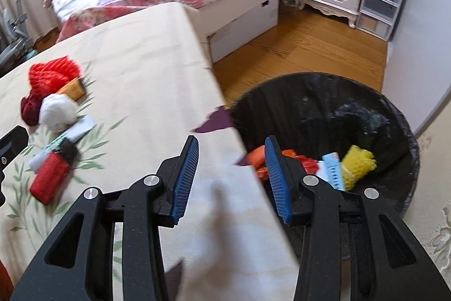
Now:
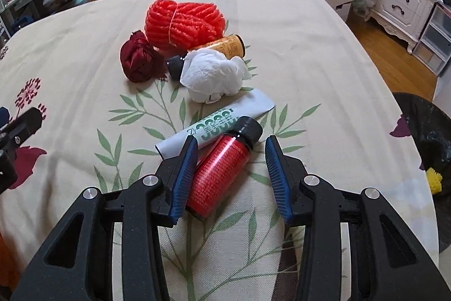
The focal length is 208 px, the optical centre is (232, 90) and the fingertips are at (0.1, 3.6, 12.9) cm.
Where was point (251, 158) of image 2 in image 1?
[75, 166]
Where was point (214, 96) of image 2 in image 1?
[59, 126]
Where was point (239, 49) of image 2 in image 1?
[78, 87]
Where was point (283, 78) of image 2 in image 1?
[108, 101]
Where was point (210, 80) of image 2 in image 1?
[50, 116]
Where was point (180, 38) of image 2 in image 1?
[44, 90]
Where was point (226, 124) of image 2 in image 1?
[55, 146]
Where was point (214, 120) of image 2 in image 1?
[51, 144]
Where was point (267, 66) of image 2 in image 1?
[101, 93]
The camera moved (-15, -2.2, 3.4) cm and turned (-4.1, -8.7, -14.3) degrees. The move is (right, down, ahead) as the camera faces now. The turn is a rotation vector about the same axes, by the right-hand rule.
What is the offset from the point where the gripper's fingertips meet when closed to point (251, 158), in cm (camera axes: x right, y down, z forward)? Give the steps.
Same point in image 1: (75, 166)
Lens distortion: too large to triangulate
Estimated depth ≈ 13.6 cm
Right of the camera ≈ 1.3 cm
Down from the camera ≈ 4.7 cm
Offset = (right, down, depth) - fingertips = (1.3, 4.7, 13.6) - (0.1, 3.6, 12.9) = (1.2, 1.1, 0.7) cm
Would closing now pinch that exact spot? maybe
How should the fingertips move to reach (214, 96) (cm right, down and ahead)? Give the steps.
Same point in image 1: (59, 126)
Lens distortion: too large to triangulate
Estimated depth ≈ 15.7 cm
Right of the camera = (x - centre x) · depth / focal length = (214 - 232) · 15.7 / 208 = -1.4 cm
Down from the camera = (y - centre y) · depth / focal length = (96 - 90) · 15.7 / 208 = 0.5 cm
Offset = (right, down, depth) - fingertips = (-1.4, 0.5, 15.7) - (0.1, 3.6, 12.9) = (-1.5, -3.1, 2.8) cm
Would closing now pinch that exact spot? no
